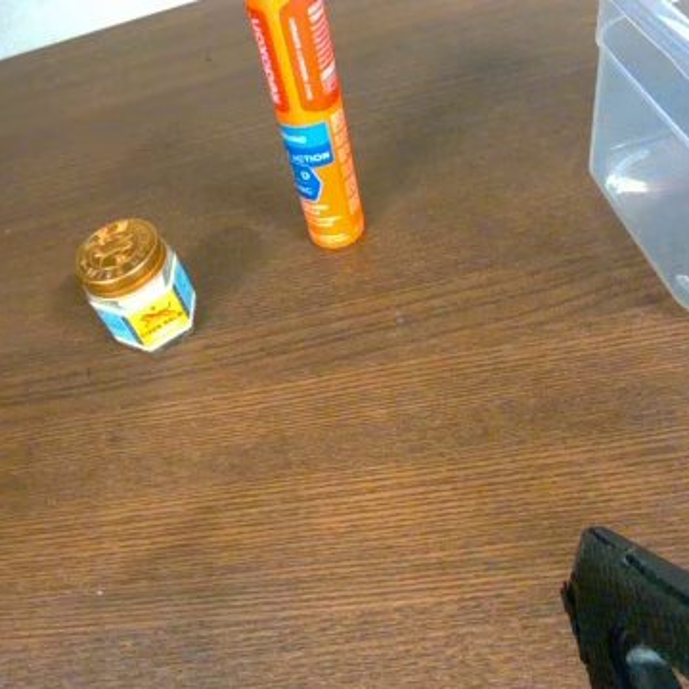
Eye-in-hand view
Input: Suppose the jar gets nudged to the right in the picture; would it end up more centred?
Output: yes
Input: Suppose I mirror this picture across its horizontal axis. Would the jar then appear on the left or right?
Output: left
